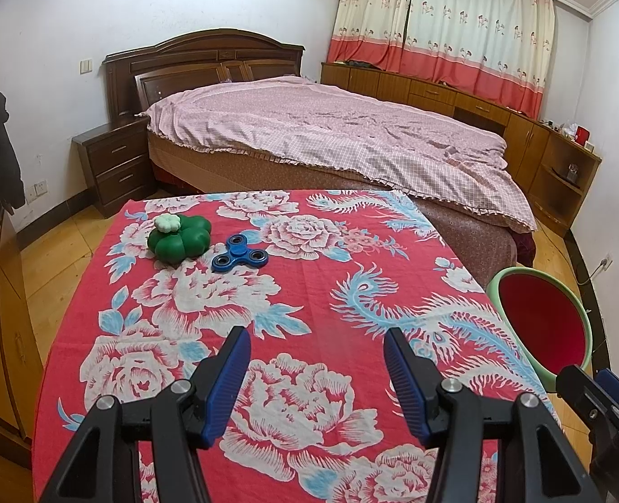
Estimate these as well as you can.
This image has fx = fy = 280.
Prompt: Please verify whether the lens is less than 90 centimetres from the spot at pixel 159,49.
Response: no

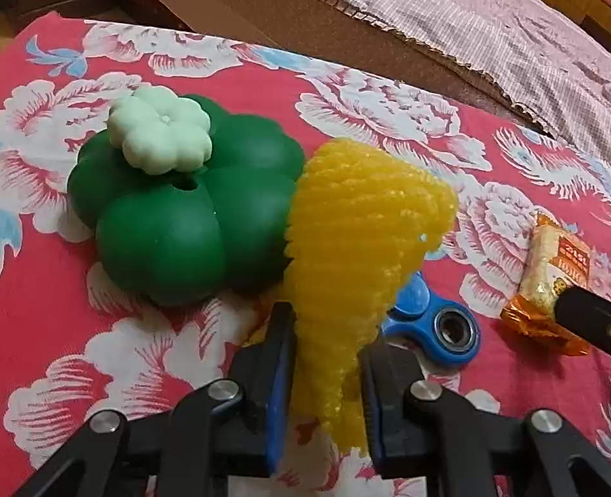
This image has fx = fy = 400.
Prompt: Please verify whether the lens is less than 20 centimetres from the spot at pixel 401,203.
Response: yes

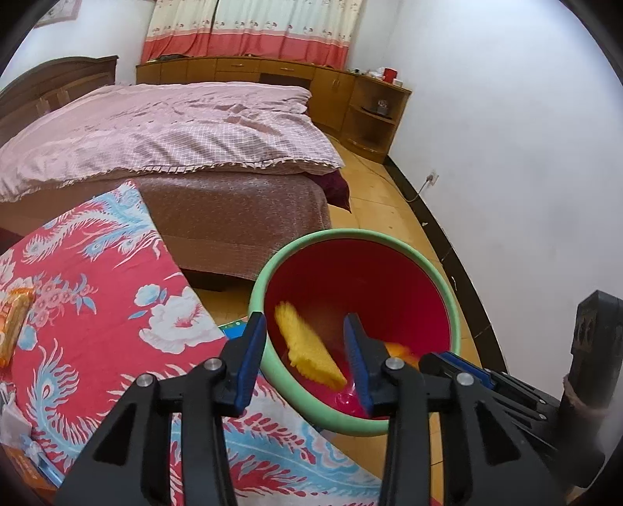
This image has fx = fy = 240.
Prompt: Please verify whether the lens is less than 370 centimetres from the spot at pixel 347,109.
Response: yes

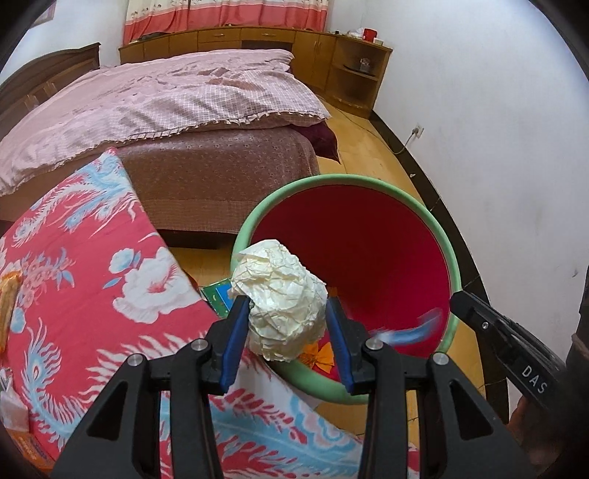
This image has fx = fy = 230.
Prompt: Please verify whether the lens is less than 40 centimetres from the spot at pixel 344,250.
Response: yes

